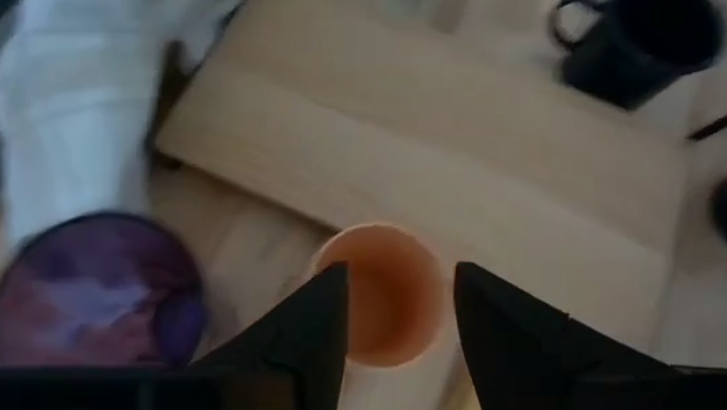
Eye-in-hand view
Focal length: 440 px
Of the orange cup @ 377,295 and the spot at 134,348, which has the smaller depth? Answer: The nearer one is the spot at 134,348.
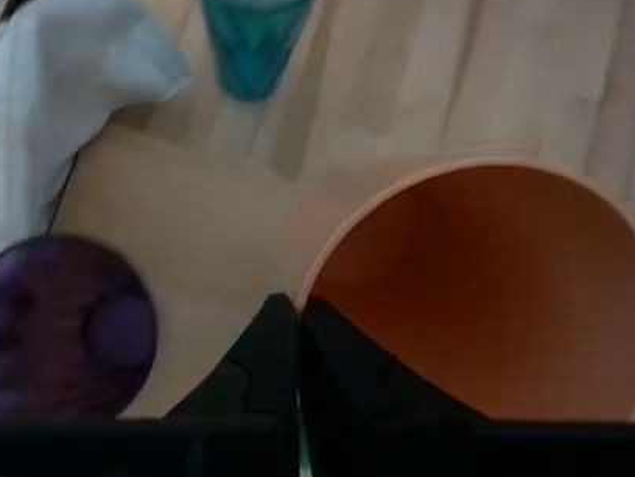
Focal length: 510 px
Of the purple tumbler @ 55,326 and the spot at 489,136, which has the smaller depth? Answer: The nearer one is the purple tumbler @ 55,326.
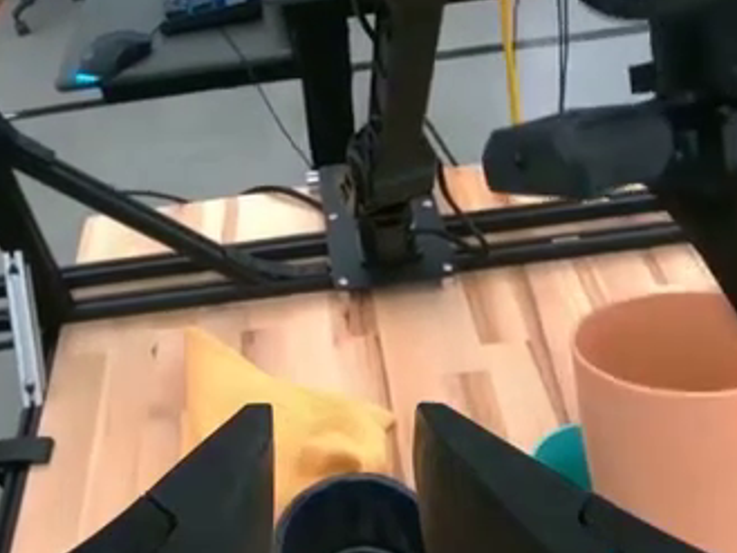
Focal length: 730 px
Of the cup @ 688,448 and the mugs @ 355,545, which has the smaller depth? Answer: The nearer one is the cup.
